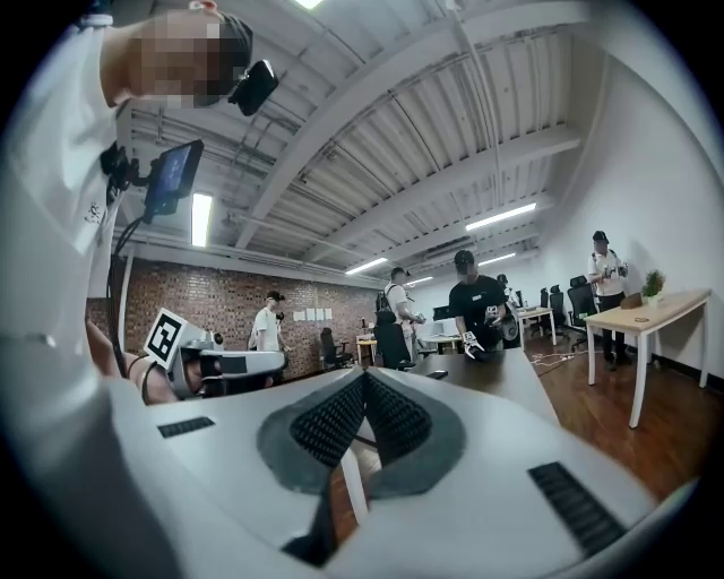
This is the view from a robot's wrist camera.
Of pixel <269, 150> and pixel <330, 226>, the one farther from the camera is pixel <330, 226>.
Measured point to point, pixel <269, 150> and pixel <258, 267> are 257cm apart.
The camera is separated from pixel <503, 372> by 73cm.
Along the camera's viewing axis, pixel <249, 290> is 323cm out.
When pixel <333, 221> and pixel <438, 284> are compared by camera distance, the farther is pixel <438, 284>.
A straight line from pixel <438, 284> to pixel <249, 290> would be 606cm long.
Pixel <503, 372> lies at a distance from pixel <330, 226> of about 329cm.
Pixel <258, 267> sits 342cm from the camera.
